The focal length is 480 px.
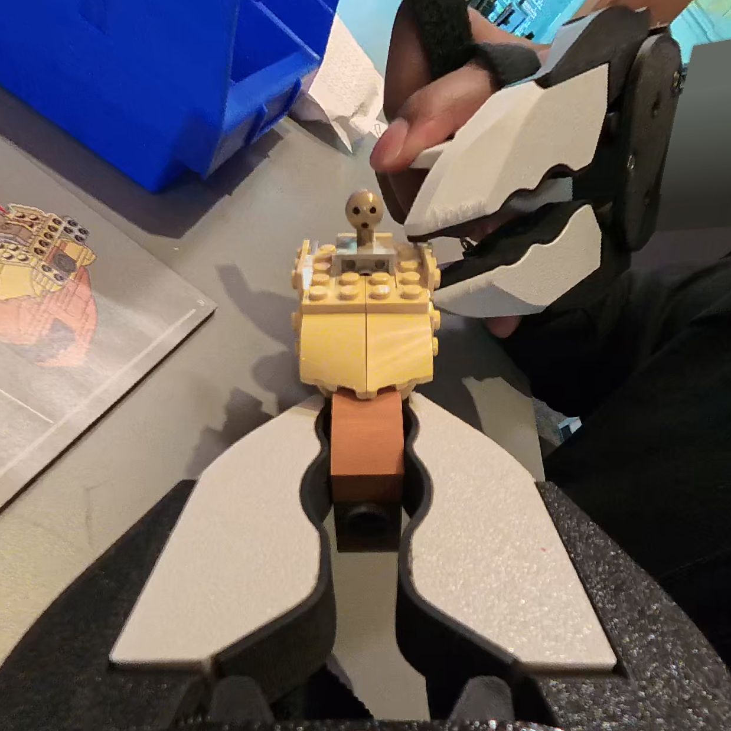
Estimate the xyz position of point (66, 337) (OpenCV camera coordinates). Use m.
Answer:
(-0.102, -0.007, 0.167)

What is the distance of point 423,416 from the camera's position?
11.3 centimetres

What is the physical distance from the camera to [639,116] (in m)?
0.184

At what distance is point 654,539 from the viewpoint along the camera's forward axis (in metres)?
0.244

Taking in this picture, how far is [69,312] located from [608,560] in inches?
7.16

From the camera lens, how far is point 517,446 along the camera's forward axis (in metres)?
0.322

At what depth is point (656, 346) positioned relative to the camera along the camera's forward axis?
36.3cm

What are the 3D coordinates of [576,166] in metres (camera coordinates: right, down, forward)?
(0.070, -0.063, 0.170)

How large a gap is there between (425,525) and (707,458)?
247 millimetres

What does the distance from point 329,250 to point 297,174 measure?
0.247 m

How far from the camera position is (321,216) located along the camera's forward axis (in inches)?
13.73

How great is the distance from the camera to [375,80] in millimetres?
469

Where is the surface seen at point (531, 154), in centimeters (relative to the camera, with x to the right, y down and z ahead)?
(4.9, -5.9, 15.0)

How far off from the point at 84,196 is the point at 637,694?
0.254 m

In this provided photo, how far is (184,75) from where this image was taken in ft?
0.688

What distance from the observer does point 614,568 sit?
0.234ft
